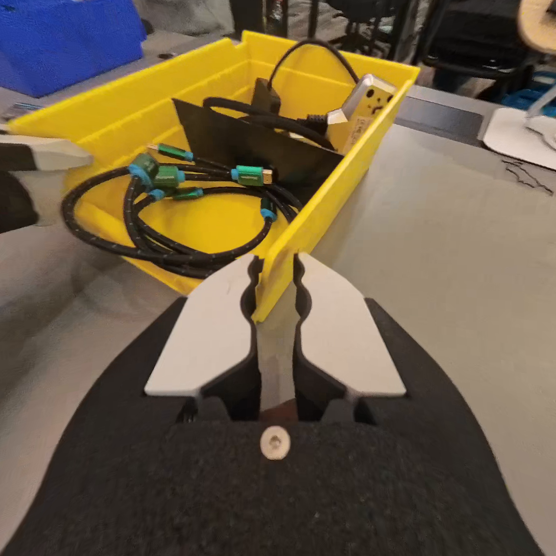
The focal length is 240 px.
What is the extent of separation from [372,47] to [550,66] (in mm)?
2145

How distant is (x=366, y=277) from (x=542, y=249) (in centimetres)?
19.3

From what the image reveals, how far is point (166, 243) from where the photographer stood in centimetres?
16.6

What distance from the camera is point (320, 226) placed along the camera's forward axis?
195mm

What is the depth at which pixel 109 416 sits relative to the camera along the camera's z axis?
0.057m

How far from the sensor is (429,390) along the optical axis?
0.063 meters

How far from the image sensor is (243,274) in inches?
4.22

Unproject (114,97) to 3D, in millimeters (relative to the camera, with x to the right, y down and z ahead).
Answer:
(-139, -154, 205)

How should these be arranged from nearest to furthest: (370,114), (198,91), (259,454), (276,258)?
(259,454), (276,258), (370,114), (198,91)

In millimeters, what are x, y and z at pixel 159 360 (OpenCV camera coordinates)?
(-34, 23, 70)

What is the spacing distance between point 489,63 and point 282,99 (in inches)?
64.43

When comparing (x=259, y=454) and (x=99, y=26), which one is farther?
(x=99, y=26)

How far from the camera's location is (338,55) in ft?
0.832

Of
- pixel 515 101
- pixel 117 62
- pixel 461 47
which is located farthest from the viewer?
pixel 515 101

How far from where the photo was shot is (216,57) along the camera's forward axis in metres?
0.269

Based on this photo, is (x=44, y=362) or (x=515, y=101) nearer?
(x=44, y=362)

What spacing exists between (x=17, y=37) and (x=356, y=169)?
0.581m

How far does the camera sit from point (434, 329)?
0.200 metres

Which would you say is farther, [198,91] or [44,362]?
[198,91]

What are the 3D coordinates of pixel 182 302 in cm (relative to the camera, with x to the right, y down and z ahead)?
(-3.6, 0.9, 9.1)

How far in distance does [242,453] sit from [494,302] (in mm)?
259

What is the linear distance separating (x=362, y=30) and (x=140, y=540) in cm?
375.5

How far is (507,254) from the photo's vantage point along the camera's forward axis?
0.244 meters
